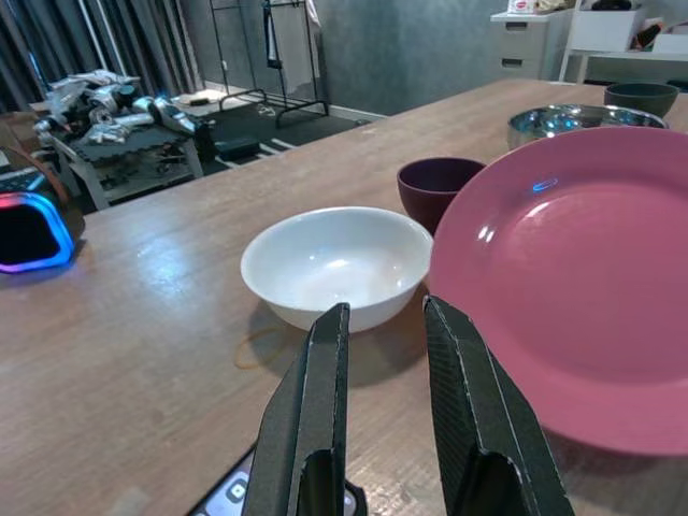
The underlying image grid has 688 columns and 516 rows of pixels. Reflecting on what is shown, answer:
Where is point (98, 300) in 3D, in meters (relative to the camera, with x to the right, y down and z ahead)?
(-0.226, 0.040, 0.394)

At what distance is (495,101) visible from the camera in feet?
2.921

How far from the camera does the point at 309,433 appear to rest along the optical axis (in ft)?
0.220

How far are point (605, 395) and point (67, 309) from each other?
0.419 metres

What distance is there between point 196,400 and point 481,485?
10.11 inches

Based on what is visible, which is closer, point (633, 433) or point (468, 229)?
point (633, 433)

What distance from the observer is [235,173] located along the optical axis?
25.88 inches

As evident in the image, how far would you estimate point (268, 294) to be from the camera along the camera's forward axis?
13.53 inches

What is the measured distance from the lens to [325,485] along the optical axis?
0.066m

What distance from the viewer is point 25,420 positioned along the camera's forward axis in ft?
0.927

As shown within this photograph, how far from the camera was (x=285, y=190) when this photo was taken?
57.9 cm

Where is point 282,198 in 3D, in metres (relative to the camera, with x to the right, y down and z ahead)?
(-0.083, -0.075, 0.560)

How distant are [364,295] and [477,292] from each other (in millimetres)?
103

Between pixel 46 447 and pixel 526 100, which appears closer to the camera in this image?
pixel 46 447

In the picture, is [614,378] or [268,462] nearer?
[268,462]

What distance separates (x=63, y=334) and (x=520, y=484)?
393mm

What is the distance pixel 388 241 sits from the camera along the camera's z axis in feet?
1.256

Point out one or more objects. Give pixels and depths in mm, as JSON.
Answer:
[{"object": "pink plate", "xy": [581, 278], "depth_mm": 270}, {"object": "white bowl", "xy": [334, 261], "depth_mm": 396}]
